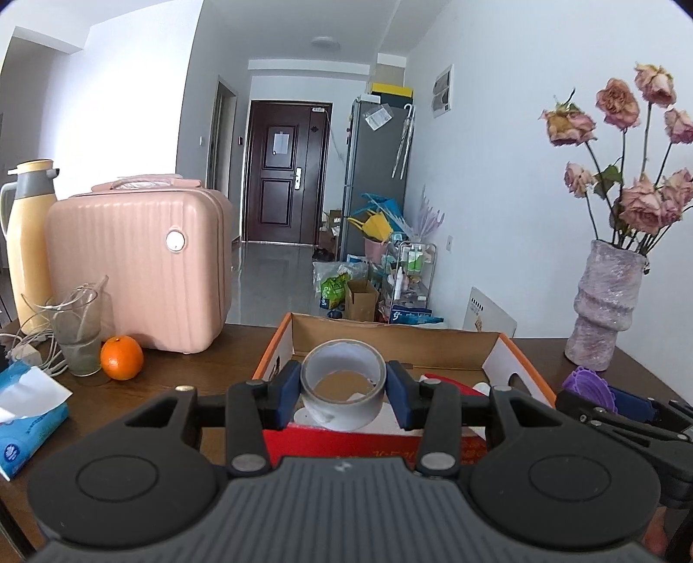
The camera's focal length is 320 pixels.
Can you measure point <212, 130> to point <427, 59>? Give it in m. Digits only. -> 2.24
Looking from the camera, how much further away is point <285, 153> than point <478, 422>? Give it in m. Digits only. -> 4.16
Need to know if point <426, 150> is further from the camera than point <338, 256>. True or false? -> false
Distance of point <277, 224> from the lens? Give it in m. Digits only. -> 4.57
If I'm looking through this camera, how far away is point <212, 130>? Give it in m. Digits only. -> 2.92
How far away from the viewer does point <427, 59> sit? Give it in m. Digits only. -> 2.19
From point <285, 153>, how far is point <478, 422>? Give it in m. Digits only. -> 4.68
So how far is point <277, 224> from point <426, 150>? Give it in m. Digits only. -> 2.79
